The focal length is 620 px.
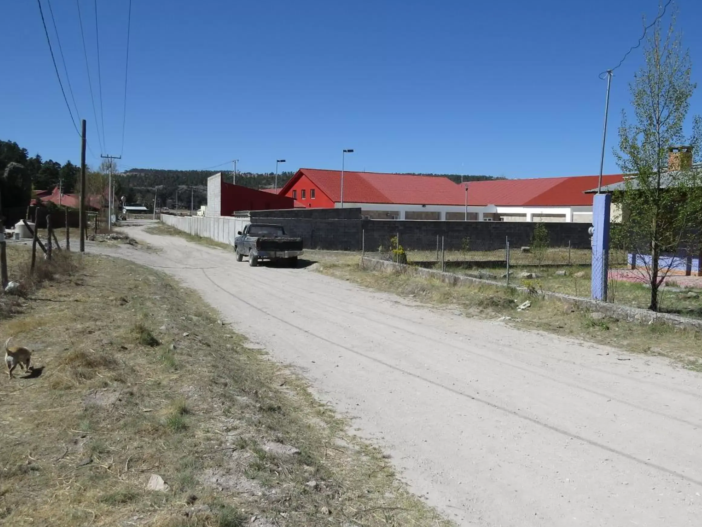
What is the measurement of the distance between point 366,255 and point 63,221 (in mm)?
45989

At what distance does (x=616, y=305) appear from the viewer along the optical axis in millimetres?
12289

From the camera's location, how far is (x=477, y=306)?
1466 centimetres

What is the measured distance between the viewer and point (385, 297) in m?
17.5

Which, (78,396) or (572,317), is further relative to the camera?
(572,317)

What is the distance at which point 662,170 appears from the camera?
41.4 feet

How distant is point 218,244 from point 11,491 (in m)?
39.3

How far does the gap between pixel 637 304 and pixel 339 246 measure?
20958 mm

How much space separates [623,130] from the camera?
42.2 feet

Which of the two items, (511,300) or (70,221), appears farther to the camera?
(70,221)

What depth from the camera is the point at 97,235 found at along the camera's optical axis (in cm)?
4746

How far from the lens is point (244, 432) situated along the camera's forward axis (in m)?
5.71

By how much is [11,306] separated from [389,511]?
9.74 m

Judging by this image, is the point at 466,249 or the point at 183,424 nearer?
the point at 183,424

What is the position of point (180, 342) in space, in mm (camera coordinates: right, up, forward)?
(-2600, -1203, 9576)

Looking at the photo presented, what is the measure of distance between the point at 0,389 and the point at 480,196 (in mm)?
64529

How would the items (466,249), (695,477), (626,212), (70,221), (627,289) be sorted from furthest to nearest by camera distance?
1. (70,221)
2. (466,249)
3. (627,289)
4. (626,212)
5. (695,477)

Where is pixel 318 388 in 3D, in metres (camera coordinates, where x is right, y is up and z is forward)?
(-0.42, -1.64, 8.24)

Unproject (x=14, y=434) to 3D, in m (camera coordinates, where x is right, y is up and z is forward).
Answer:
(-2.91, -1.48, 5.53)

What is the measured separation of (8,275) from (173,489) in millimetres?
12634

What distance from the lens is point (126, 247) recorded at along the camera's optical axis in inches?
1458

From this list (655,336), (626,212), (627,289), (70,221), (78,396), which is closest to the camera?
(78,396)

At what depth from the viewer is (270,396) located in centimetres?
753
